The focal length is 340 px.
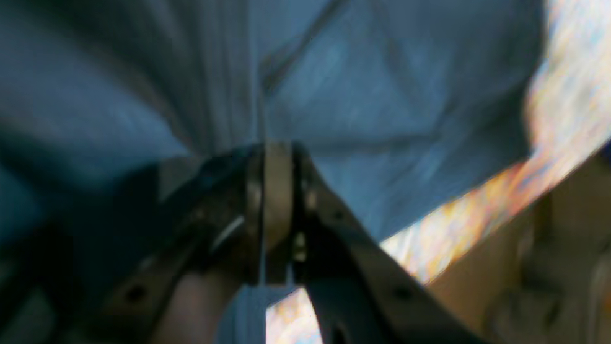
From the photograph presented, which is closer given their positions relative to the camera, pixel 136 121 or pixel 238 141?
pixel 136 121

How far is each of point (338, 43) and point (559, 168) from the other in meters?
0.29

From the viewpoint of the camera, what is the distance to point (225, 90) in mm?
147

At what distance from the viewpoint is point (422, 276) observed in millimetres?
246

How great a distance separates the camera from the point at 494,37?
0.25 metres

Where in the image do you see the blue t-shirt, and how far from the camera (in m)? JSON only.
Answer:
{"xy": [402, 82], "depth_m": 0.205}

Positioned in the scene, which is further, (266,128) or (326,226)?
(266,128)

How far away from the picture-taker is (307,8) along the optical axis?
0.16m

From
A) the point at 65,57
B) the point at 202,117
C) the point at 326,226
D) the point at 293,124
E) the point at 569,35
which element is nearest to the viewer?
the point at 326,226

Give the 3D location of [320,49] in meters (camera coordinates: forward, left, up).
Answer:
(0.169, -0.007, 0.060)

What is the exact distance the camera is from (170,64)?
0.13 meters

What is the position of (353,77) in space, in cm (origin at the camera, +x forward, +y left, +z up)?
(18.2, -2.5, 4.9)

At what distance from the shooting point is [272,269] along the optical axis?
0.10 m

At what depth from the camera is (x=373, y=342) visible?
0.207ft

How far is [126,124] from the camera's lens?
0.12m

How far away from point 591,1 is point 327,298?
1.340 ft

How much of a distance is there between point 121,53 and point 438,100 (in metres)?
0.19
